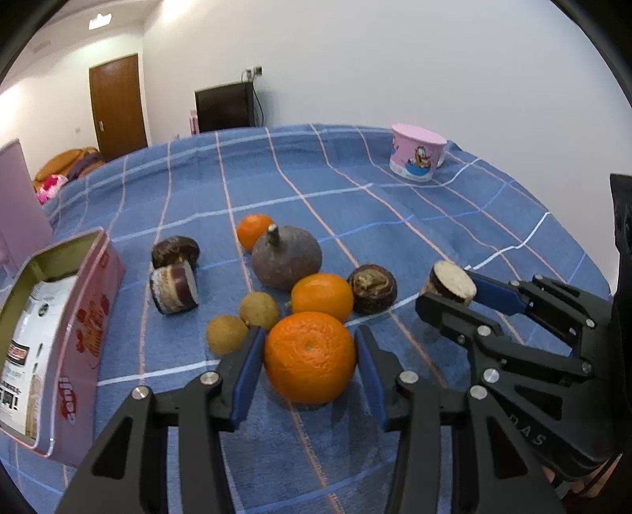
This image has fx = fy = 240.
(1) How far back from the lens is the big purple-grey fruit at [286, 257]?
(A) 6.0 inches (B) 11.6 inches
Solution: (A)
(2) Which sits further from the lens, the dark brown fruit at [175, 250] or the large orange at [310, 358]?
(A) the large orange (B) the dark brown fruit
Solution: (B)
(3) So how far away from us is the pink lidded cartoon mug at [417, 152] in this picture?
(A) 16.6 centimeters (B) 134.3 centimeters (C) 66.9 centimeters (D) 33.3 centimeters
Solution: (D)
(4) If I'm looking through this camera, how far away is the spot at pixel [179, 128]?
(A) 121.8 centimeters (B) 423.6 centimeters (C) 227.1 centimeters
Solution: (C)
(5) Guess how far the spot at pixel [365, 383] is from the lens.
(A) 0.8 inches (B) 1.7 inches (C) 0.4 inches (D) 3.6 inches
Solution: (D)
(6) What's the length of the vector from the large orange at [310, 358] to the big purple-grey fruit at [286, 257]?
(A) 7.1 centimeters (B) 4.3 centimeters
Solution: (A)
